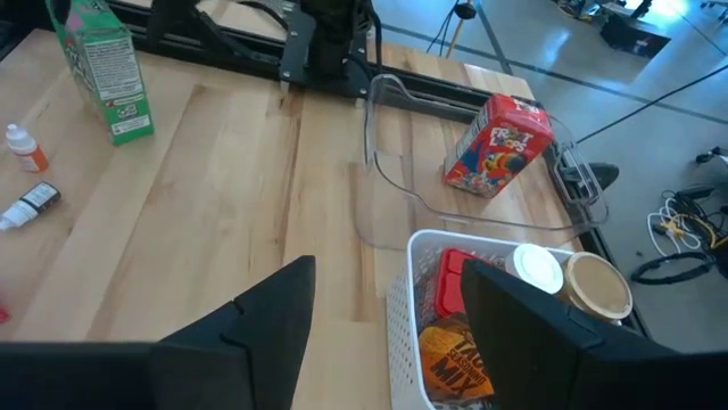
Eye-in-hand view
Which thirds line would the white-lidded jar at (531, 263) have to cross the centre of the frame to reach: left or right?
Left.
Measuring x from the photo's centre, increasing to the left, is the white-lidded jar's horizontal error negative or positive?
Negative.
